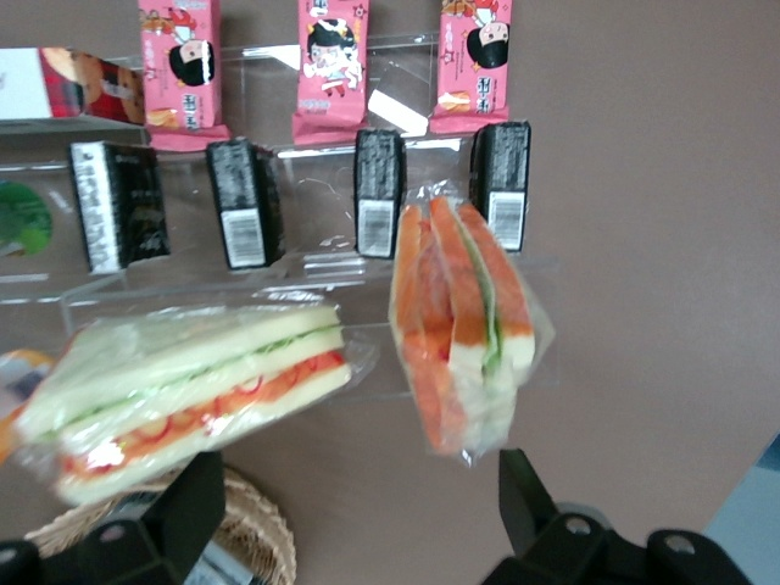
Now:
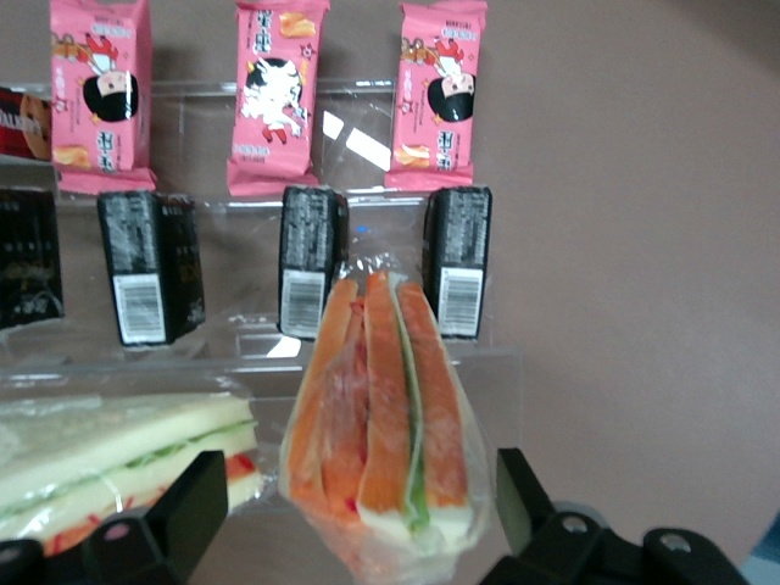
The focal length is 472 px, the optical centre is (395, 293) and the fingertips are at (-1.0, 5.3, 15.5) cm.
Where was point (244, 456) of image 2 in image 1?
[335, 352]
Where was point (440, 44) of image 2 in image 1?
out of view
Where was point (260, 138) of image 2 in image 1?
[321, 92]
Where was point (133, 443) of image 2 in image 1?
[260, 334]
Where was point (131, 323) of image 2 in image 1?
[237, 250]
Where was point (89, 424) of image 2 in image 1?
[223, 322]
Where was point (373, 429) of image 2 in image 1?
[455, 298]
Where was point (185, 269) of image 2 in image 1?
[273, 206]
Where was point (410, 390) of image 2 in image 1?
[478, 271]
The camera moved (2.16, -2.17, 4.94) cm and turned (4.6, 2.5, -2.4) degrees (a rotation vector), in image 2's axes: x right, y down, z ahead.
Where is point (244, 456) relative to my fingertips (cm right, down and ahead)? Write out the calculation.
Same point in image 1: (335, 352)
Lens distortion: small
With the camera's turn undone = (335, 352) rotated by (-4.6, -2.5, 2.4) degrees = (310, 388)
Parallax in y = 388 - 456 = -68 px
Pixels from centre = 388 - 293 = 95 px
Depth = (focal length * move down - pixels from centre * move ahead) / parallax = (472 * (-2.17) - 95 * 4.94) / (-68) = (-1024.24 - 469.3) / (-68) = -1493.54 / (-68) = 22.0 cm
Right of the camera: about -7.1 cm
Down from the camera: about 7.7 cm
Offset = (right, down, depth) - fingertips = (-7.1, 7.7, 22.0) - (-1.0, 5.3, 15.5) = (-6.1, 2.4, 6.5) cm
Between the fingers? no
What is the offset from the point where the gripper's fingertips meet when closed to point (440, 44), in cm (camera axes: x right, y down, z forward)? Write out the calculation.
Same point in image 1: out of view, so can't triangulate
Depth by eye: about 28.4 cm
Right of the camera = (x - centre x) * depth / focal length = (440 - 395) * 28.4 / 472 = 2.7 cm
Down from the camera = (y - centre y) * depth / focal length = (44 - 293) * 28.4 / 472 = -15.0 cm
Offset = (right, down, depth) - fingertips = (2.7, -15.0, 28.4) - (-1.0, 5.3, 15.5) = (3.7, -20.3, 12.9) cm
Between the fingers? no
